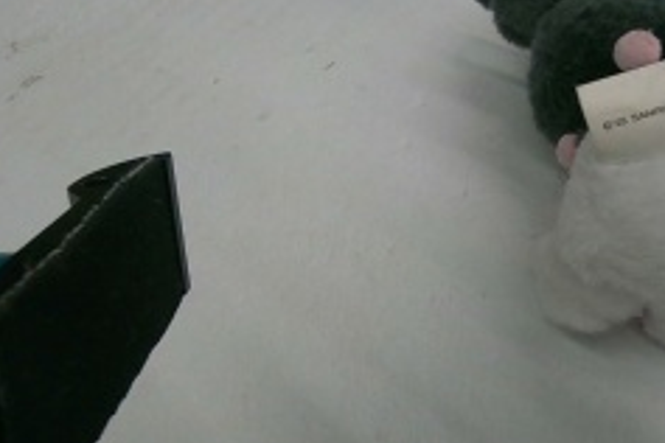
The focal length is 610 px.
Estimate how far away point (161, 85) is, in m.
0.23
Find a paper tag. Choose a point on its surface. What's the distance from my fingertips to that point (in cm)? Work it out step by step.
Where the fingertips would meet: pixel (453, 197), depth ≈ 11.2 cm
Paper tag: pixel (632, 102), depth ≈ 11.1 cm
Forward = object depth − fingertip depth = 11.1 − 11.2 = -0.1 cm
Right of the fingertips ≈ 3.3 cm
Down from the fingertips ≈ -1.7 cm
Distance = √(forward² + right² + down²) = √((-0.1)² + 3.3² + (-1.7)²) = 3.7 cm
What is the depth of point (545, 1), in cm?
17.8
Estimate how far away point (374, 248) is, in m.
0.17
